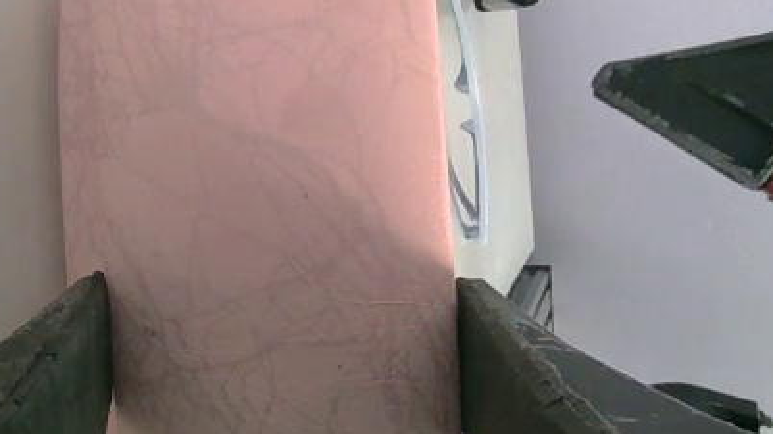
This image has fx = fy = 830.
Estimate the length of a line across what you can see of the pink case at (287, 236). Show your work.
Actual span ≈ 6.8 cm
Edges: (68, 249), (448, 227)
Span in pixels = √((448 - 68)² + (249 - 227)²) = 381 px
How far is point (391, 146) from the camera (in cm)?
13.4
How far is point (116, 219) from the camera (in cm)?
13.9
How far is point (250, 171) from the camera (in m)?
0.132
